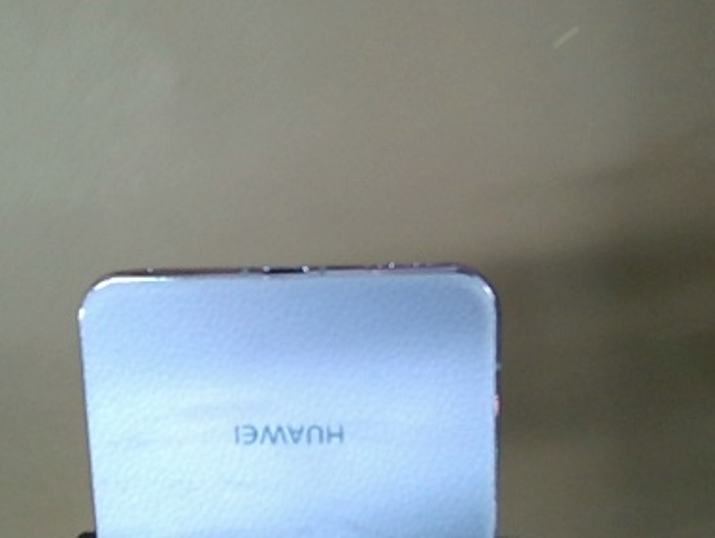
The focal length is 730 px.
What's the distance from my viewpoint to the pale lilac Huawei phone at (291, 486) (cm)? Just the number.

13.4

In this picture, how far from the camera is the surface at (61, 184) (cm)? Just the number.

36.0

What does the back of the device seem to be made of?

Textured faux leather

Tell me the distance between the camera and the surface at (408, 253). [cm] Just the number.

37.3

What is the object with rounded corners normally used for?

It is normally used for making calls, sending messages and running apps.

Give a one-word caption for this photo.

Smartphone

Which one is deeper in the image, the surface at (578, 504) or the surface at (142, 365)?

surface at (578, 504)

